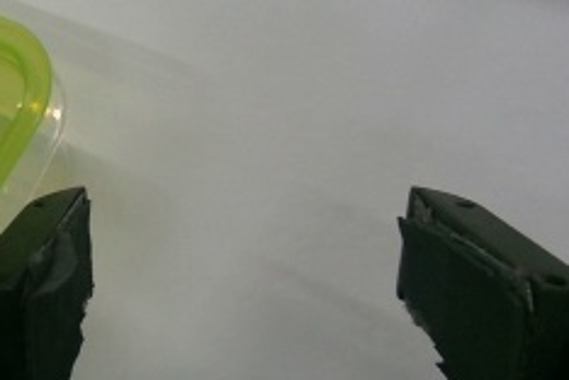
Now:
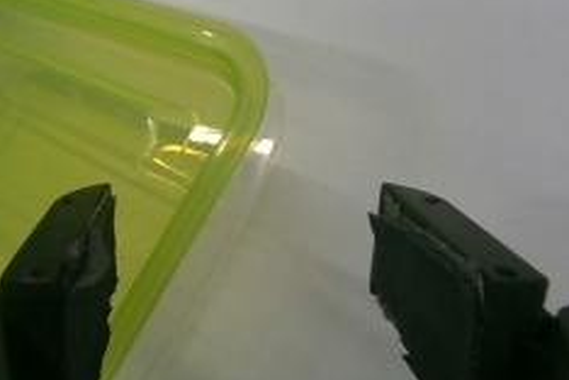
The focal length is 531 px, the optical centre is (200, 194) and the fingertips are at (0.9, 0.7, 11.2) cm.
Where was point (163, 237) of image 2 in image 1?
out of view
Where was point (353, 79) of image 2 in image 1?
[134, 66]
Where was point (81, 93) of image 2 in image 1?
out of view
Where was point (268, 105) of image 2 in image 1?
[52, 92]
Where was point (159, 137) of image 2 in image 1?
out of view
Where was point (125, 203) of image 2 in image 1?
out of view
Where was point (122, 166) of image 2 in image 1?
out of view
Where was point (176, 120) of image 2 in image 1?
out of view
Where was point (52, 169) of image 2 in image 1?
out of view
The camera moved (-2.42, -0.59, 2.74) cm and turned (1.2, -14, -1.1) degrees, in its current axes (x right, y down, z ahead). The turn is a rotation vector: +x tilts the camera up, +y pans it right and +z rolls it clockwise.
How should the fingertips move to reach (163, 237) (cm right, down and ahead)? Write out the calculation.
Same point in image 1: out of view, so can't triangulate
Estimated depth ≈ 14.0 cm
Right of the camera = (x - centre x) × depth / focal length = (163 - 200) × 14.0 / 531 = -1.0 cm
Down from the camera = (y - centre y) × depth / focal length = (237 - 194) × 14.0 / 531 = 1.1 cm
From the fingertips = (right, down, depth) - fingertips = (-1.0, 1.1, 14.0) - (0.9, 0.7, 11.2) = (-1.9, 0.4, 2.8) cm
If I closed now, would that point be between the fingertips? no
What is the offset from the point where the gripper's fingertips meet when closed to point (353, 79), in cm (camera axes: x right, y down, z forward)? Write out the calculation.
Same point in image 1: (134, 66)
Lens distortion: small
Without the rotation = (134, 66) rotated by (-1.2, 14, 1.1) degrees = (267, 78)
Parallax in x = 267 - 353 = -86 px
Pixels from centre = 267 - 200 = 67 px
Depth = (focal length × move right - pixels from centre × move ahead) / parallax = (531 × (-2.42) - 67 × 2.74) / (-86) = (-1285.02 - 183.58) / (-86) = -1468.6 / (-86) = 17.1 cm
Right of the camera = (x - centre x) × depth / focal length = (353 - 200) × 17.1 / 531 = 4.9 cm
Down from the camera = (y - centre y) × depth / focal length = (79 - 194) × 17.1 / 531 = -3.7 cm
From the fingertips = (right, down, depth) - fingertips = (4.9, -3.7, 17.1) - (0.9, 0.7, 11.2) = (4.0, -4.4, 5.9) cm
If I closed now, would that point be between the fingertips? no
